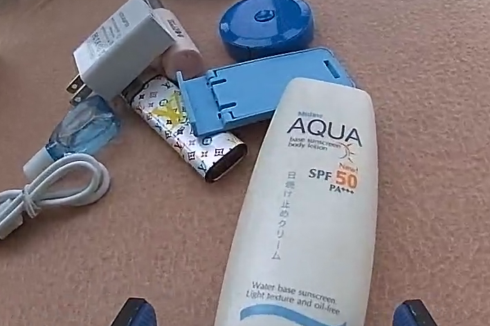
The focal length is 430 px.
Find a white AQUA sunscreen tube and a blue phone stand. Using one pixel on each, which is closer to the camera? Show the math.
White AQUA sunscreen tube: pixel (299, 226), depth ≈ 13.5 cm
Blue phone stand: pixel (250, 92), depth ≈ 18.7 cm
Depths: 13.5 < 18.7
Closer to the camera: white AQUA sunscreen tube
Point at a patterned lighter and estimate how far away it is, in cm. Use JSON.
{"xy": [188, 137], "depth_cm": 18.2}
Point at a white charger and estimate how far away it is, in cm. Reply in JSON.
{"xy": [122, 47], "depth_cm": 18.6}
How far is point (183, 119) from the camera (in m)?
0.187
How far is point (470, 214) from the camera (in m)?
0.155
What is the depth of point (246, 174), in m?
0.180
